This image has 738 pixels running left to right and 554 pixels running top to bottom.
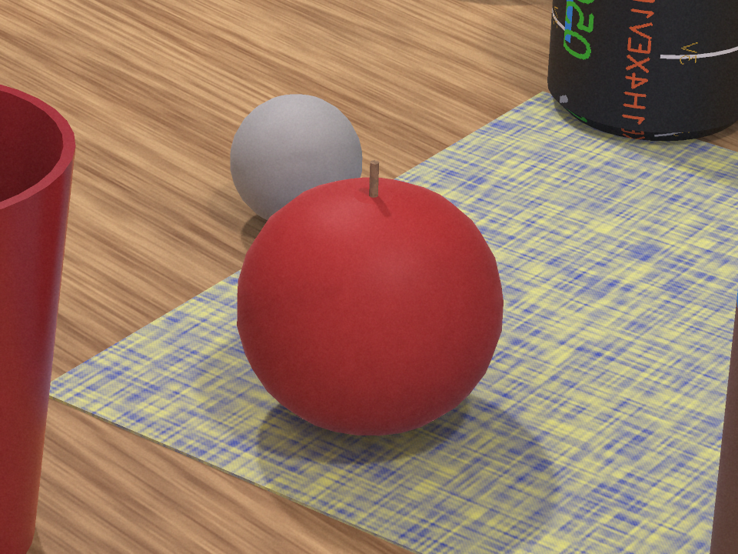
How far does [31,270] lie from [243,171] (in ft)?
0.69

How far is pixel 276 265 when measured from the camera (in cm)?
74.3

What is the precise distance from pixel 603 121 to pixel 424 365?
0.23 m

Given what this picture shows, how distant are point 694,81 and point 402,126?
10.3cm

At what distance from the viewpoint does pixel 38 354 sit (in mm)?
681

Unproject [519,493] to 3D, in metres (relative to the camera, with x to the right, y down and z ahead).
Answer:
(0.041, 0.059, 0.748)

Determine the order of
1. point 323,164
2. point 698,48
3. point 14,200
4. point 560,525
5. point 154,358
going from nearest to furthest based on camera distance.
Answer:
1. point 14,200
2. point 560,525
3. point 154,358
4. point 323,164
5. point 698,48

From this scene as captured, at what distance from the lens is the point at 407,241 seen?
0.74 metres

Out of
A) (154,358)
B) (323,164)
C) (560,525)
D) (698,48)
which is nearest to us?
(560,525)

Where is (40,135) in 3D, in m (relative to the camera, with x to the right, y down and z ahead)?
(-0.084, -0.036, 0.694)

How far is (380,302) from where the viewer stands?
731 mm

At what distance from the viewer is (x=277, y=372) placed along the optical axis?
29.40 inches

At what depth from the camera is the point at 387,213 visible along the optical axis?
0.74 m

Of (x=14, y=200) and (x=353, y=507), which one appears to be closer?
(x=14, y=200)

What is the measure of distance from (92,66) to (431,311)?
29.9 centimetres

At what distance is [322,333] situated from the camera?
2.405ft

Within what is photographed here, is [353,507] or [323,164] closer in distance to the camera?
[353,507]

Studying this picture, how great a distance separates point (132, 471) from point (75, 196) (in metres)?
0.17

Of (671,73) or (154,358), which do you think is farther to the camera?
(671,73)

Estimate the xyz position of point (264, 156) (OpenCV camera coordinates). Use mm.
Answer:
(-33, -38, 860)

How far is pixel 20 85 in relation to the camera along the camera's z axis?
97.9cm

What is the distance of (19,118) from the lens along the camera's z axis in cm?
69.9

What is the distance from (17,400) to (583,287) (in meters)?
0.23
